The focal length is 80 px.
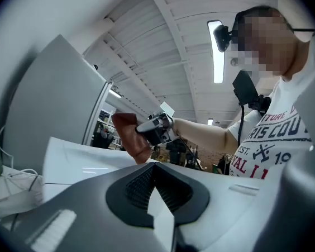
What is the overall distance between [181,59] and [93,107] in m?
1.744

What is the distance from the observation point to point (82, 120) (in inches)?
17.84

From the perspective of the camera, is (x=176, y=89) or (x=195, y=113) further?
(x=195, y=113)

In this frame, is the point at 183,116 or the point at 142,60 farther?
the point at 183,116

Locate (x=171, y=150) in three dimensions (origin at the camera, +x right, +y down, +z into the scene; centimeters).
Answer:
(80.1, 134.7, 461.5)

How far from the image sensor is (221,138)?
30.5 cm

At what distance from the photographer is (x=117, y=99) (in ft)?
13.062

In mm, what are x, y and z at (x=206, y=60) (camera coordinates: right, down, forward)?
(1075, -1397, 1378)

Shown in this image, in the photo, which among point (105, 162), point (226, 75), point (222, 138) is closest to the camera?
point (105, 162)

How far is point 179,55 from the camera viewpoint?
4.805 ft

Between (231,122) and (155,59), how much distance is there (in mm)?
4608

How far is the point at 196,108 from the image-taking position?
10.164 feet

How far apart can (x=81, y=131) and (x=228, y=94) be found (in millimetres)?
3348

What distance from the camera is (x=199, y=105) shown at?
316.2 cm

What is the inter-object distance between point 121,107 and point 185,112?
3.349 metres

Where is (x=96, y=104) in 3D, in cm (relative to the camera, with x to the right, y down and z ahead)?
(-46.5, -16.1, 54.2)

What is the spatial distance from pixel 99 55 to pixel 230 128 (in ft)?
9.880

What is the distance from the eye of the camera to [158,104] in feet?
11.689

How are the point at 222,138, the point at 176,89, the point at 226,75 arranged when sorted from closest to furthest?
the point at 222,138
the point at 226,75
the point at 176,89

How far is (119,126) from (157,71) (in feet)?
7.697

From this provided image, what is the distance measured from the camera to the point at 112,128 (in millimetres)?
1962

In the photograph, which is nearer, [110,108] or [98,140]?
[98,140]

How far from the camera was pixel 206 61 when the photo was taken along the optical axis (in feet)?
4.608
